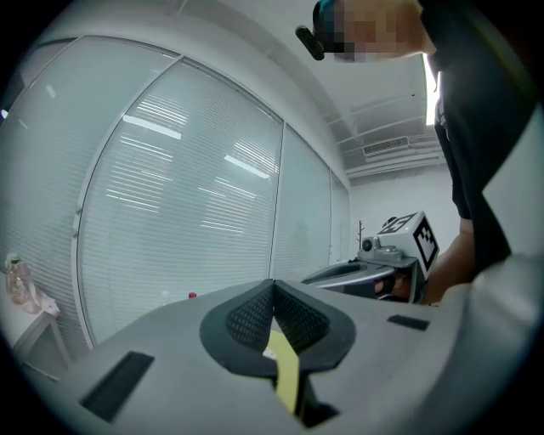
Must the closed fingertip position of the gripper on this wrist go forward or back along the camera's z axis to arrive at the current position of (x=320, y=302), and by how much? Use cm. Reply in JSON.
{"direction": "back", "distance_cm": 4.5}

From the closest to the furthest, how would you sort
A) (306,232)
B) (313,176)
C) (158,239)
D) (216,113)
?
(158,239) → (216,113) → (306,232) → (313,176)

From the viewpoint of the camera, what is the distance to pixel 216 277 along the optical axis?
0.652 meters

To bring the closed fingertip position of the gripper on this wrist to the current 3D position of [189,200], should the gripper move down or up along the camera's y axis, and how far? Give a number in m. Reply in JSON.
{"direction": "up", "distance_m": 0.137}

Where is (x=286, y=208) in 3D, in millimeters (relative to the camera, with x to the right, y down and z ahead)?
(122, -66, 1058)

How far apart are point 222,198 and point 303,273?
101.6 centimetres

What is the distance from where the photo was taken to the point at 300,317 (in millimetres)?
68

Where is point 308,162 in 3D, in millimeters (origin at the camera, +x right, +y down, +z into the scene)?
(440, -631, 1403)

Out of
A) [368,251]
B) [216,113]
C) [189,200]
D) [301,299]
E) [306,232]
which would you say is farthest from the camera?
[306,232]

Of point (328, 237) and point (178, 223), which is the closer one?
point (178, 223)

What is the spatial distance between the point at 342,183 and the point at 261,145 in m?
1.917

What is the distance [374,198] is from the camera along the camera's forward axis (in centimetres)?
229.6

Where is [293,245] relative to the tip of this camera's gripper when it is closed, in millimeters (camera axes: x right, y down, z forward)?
(187, 205, 982)

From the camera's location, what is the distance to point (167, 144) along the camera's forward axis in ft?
1.638

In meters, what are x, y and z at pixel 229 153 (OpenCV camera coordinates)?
(-0.266, -0.406, 0.753)

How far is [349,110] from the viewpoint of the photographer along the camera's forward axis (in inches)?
63.64

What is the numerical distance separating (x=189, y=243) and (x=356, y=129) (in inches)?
115.82

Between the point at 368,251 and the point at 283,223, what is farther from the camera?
the point at 283,223

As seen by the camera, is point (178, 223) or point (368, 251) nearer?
point (368, 251)

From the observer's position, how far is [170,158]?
0.517m

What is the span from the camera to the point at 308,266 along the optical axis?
4.106 ft

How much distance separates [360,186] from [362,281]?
10.562ft

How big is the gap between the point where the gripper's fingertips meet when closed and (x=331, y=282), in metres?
0.055

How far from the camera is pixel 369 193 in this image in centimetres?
239.1

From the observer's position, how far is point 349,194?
8.409 feet

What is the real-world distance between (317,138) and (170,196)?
1.931m

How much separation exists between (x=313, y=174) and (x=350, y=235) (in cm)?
175.3
